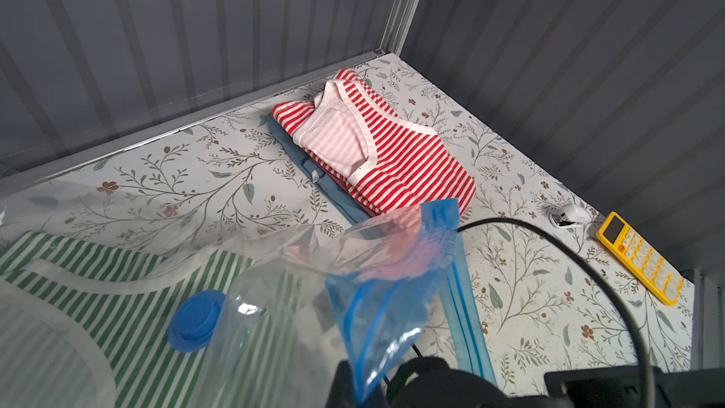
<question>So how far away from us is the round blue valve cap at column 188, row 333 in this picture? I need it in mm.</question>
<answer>Approximately 254 mm.</answer>
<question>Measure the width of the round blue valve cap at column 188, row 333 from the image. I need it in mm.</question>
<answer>Approximately 35 mm.</answer>
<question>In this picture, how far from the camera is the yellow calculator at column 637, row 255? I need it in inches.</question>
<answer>Approximately 19.7 in.</answer>
